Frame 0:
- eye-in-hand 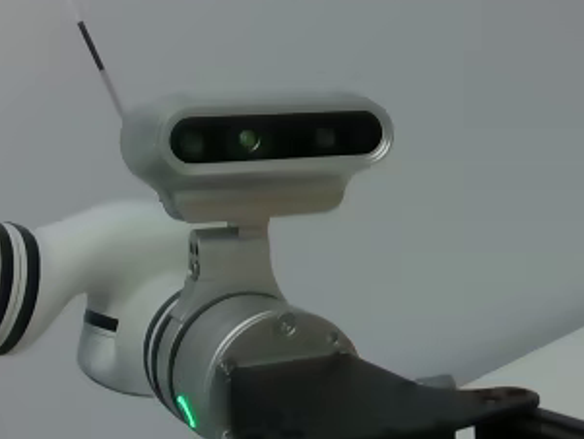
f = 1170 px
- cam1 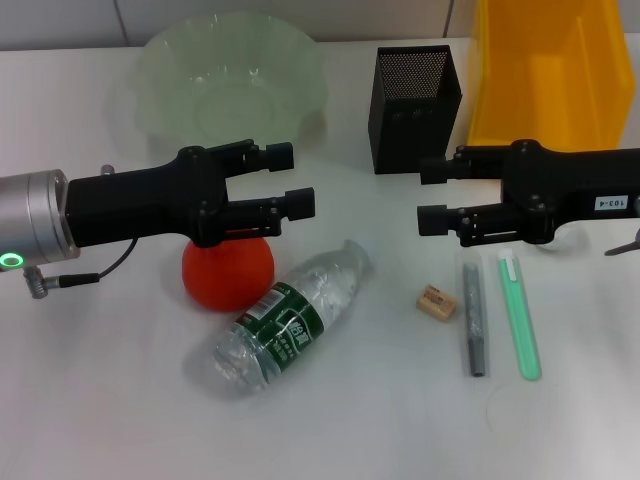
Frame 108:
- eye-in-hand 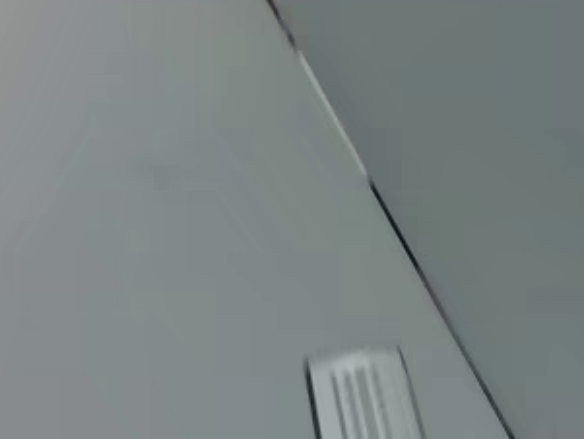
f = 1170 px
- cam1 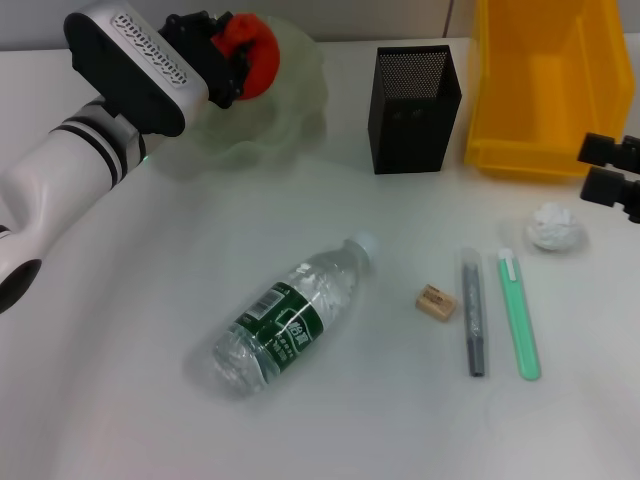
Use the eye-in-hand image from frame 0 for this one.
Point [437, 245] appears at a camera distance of 34.5 inches.
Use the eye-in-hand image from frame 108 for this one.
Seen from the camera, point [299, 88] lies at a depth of 39.2 inches.
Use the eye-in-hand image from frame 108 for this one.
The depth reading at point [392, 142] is 37.2 inches.
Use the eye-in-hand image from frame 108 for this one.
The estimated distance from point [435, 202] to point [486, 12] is 7.8 inches.
